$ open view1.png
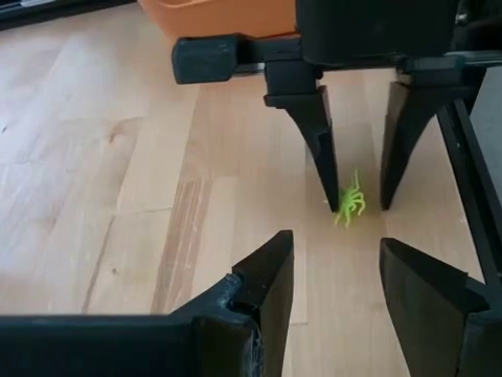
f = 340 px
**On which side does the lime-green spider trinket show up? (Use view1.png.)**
right

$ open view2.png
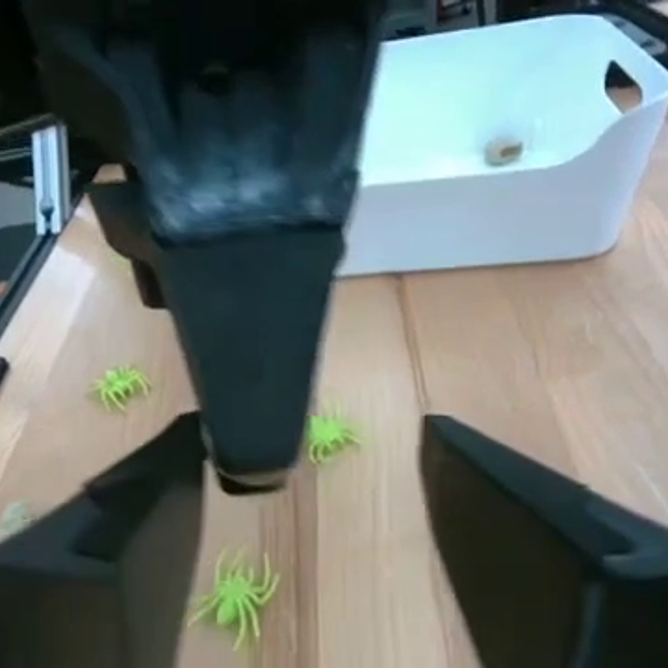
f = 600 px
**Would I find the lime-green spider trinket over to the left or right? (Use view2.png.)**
left

